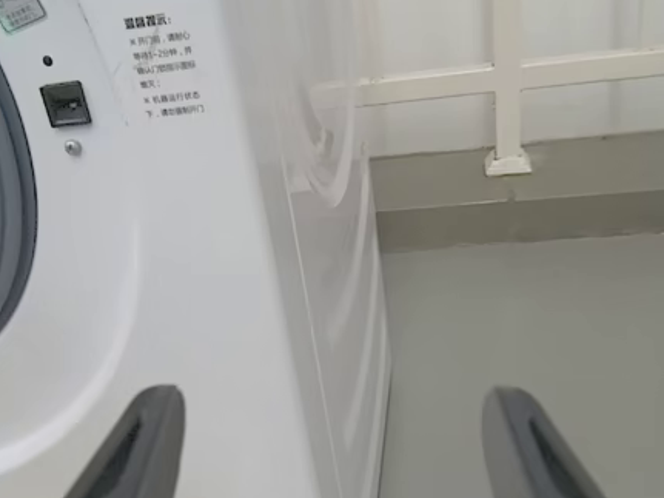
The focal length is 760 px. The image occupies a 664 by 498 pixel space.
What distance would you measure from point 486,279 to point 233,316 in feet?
2.55

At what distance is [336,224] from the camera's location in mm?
586

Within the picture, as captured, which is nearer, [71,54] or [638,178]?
[71,54]

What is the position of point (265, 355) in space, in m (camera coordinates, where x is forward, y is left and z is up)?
(0.423, 0.038, -0.061)

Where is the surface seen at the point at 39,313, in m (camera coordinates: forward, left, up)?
(0.454, 0.178, -0.040)

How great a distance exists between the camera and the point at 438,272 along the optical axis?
3.855 feet

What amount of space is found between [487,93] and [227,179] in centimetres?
99.0

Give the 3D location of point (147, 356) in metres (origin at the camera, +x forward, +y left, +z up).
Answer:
(0.431, 0.107, -0.063)

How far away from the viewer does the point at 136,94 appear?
0.36 metres

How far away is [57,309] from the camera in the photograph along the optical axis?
0.45 meters

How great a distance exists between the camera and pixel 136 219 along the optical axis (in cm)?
40.3

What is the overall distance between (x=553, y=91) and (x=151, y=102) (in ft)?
3.67

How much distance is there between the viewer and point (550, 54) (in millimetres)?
1310

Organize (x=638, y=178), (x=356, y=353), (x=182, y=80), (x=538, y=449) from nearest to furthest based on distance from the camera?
(x=538, y=449)
(x=182, y=80)
(x=356, y=353)
(x=638, y=178)

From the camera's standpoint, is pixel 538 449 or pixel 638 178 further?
pixel 638 178

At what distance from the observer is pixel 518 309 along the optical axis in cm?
104.8

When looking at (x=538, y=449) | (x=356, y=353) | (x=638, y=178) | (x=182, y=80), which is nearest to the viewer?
(x=538, y=449)

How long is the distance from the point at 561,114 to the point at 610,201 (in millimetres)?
244

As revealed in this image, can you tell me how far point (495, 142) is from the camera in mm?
1398

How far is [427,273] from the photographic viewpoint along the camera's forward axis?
118.0 centimetres

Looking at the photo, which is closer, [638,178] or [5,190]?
[5,190]

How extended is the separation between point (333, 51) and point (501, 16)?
0.70 m

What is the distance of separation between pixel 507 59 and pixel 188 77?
3.259 ft
